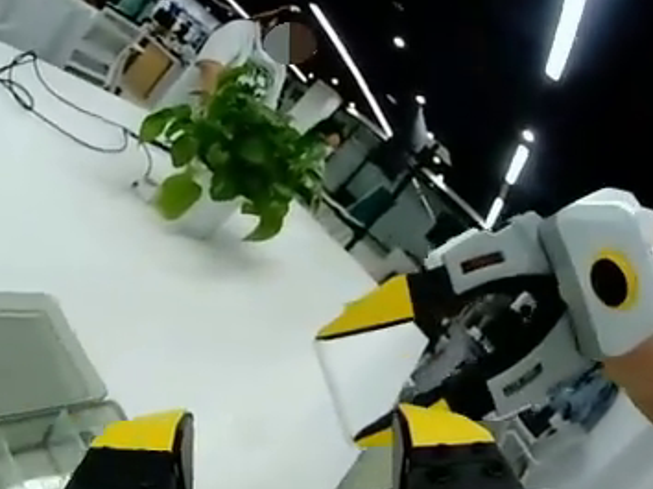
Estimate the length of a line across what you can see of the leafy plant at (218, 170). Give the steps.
Actual size ~ 27.3 cm
Opposite edges: (157, 207), (292, 127)
Size in pixels = sqrt((292 - 157)**2 + (207 - 127)**2) = 157 px
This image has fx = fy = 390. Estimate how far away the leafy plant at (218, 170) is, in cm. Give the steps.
Distance = focal length * actual size / size in pixels = 390 * 27.3 / 157 = 67.8 cm
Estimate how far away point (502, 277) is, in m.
0.173
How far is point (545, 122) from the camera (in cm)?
335.6
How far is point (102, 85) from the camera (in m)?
2.485
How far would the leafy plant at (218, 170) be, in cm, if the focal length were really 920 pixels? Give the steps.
Distance = focal length * actual size / size in pixels = 920 * 27.3 / 157 = 160.0 cm
